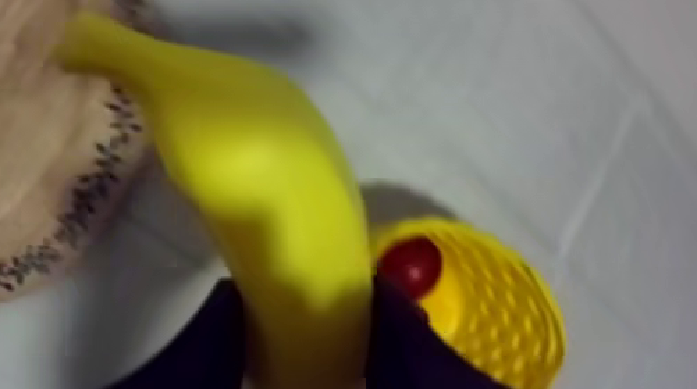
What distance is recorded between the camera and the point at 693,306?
1.750 ft

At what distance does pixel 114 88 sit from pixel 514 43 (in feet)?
1.008

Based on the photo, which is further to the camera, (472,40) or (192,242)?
(472,40)

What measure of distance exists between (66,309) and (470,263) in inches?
11.01

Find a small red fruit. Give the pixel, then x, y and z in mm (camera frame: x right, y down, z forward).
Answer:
(412, 268), at (43, 50, 358)

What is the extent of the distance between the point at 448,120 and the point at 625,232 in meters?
0.230

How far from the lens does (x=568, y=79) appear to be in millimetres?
439

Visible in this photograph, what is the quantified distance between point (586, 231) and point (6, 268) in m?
0.465

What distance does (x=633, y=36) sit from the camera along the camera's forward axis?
1.435 ft

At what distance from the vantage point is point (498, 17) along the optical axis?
16.19 inches

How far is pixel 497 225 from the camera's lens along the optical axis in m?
0.423

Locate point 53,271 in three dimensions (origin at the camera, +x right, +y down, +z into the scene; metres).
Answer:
(-0.185, 0.050, 0.303)

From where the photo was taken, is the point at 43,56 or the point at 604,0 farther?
the point at 604,0

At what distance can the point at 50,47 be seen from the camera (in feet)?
0.985

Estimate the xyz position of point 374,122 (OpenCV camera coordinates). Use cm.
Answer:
(1.9, -5.1, 38.2)

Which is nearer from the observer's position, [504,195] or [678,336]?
[504,195]

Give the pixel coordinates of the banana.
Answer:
[260,204]

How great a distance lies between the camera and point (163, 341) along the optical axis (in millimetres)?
343

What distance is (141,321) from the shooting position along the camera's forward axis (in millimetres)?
336
